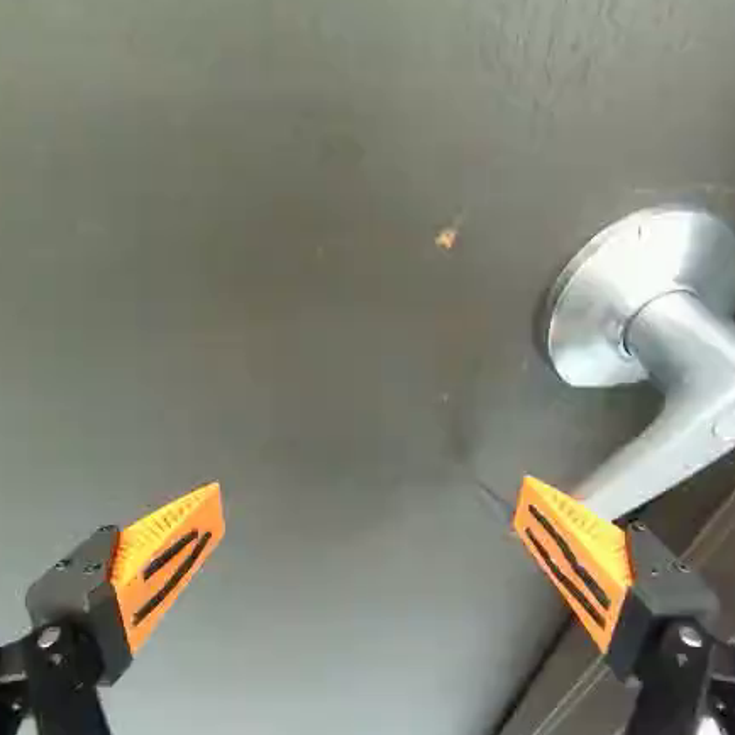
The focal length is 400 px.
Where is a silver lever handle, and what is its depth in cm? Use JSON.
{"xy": [646, 302], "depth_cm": 15.8}
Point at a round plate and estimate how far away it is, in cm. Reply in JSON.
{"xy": [656, 251], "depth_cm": 15.3}
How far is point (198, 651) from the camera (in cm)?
32.0
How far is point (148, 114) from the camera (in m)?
0.126
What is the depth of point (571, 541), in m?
0.141
